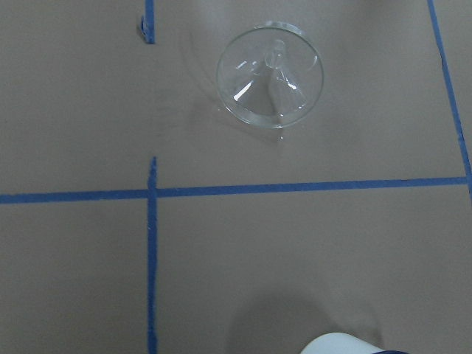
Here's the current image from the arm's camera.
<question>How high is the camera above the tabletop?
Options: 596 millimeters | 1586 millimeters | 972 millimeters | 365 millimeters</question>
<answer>365 millimeters</answer>
